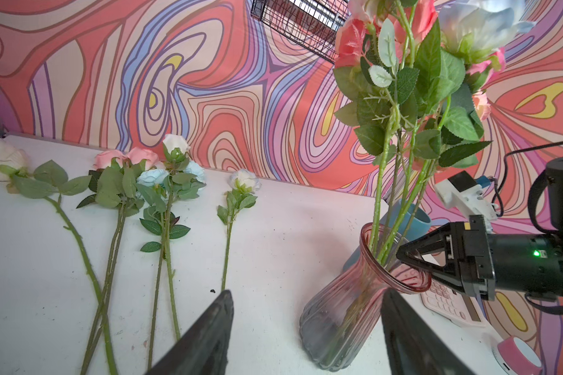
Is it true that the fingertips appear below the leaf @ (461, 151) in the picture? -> yes
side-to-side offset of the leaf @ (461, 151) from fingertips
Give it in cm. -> right by 18.9
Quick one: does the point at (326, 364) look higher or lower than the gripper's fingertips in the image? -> lower
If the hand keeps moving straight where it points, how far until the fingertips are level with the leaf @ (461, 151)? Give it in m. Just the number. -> 0.183
